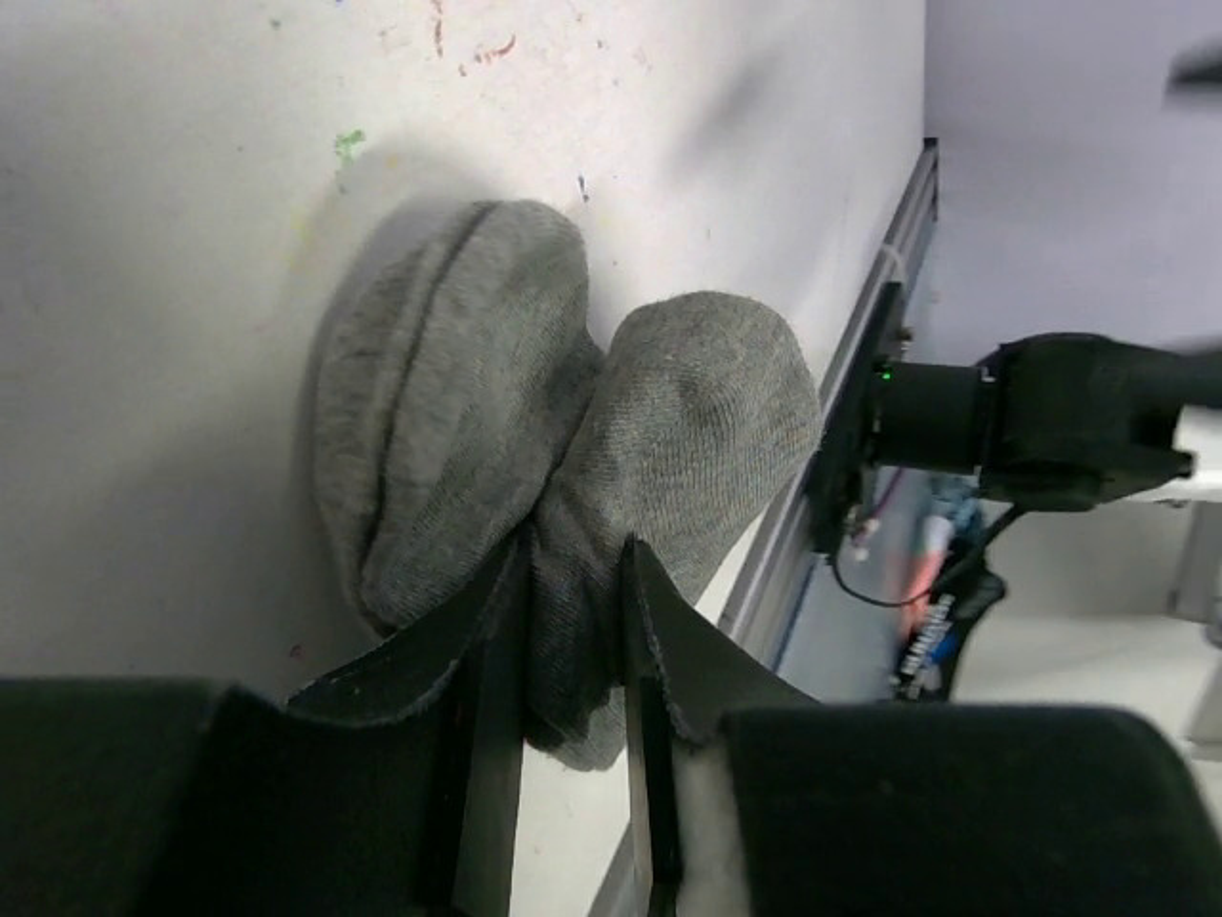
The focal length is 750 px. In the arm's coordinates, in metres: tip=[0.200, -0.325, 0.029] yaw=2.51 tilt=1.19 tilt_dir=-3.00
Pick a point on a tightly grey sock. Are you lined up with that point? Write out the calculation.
Tightly grey sock: at (701, 419)
Where the gripper would land if it went straight down: (578, 552)
Gap right in the image ~ 0.004 m
Gap up in the image ~ 0.028 m
Image right, in the arm's axes = (cos(yaw), sin(yaw)) = (cos(2.51), sin(2.51)) = (-0.807, 0.590)
Image up, in the arm's axes = (-sin(yaw), cos(yaw)) = (-0.590, -0.807)
Move = gap right * image right + gap up * image up = 0.004 * (-0.807, 0.590) + 0.028 * (-0.590, -0.807) = (-0.020, -0.020) m
New position = tip + move = (0.200, -0.325) + (-0.020, -0.020) = (0.180, -0.345) m
Length of the move = sqrt((-0.020)**2 + (-0.020)**2) = 0.028 m
Lined up (within 0.02 m)? 0.028 >= 0.02, so no
